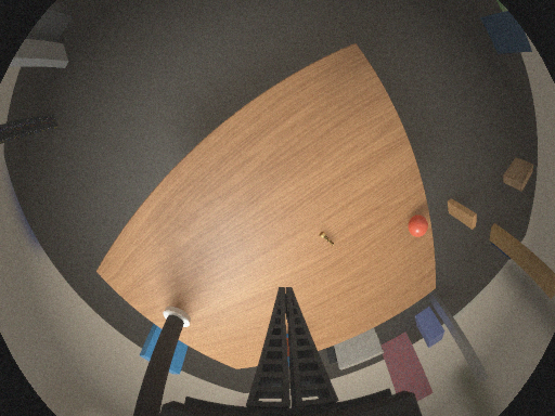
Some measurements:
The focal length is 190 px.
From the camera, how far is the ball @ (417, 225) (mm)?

305 millimeters.

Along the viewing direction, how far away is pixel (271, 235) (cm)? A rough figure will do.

35 centimeters.

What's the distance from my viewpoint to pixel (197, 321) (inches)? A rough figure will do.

19 inches.

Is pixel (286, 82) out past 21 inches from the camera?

No.

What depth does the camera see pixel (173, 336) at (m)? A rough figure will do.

0.38 meters.

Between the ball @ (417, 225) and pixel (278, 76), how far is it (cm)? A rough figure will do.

103 centimeters.

